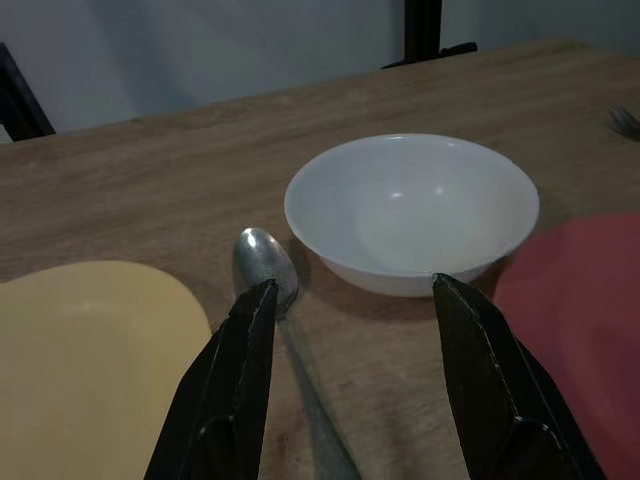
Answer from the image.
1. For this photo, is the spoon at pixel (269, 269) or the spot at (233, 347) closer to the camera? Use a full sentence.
From the camera's viewpoint, the closer of the spoon at pixel (269, 269) and the spot at (233, 347) is the spot at (233, 347).
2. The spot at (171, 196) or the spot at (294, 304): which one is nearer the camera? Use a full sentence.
Comparing how far the spot at (171, 196) and the spot at (294, 304) are from the camera, the nearer is the spot at (294, 304).
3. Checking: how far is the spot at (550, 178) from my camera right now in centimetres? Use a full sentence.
In camera coordinates, the spot at (550, 178) has a depth of 32.1 cm.
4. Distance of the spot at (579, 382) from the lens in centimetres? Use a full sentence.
From the viewpoint of this photo, the spot at (579, 382) is 18.4 cm away.
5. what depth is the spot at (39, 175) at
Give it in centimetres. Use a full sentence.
In this image, the depth of the spot at (39, 175) is roughly 43.7 cm.
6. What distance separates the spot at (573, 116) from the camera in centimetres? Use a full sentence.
The z-distance from the camera to the spot at (573, 116) is 39.8 cm.
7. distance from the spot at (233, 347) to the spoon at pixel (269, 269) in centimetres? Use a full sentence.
As the crow flies, the spot at (233, 347) to the spoon at pixel (269, 269) is 16.9 cm.
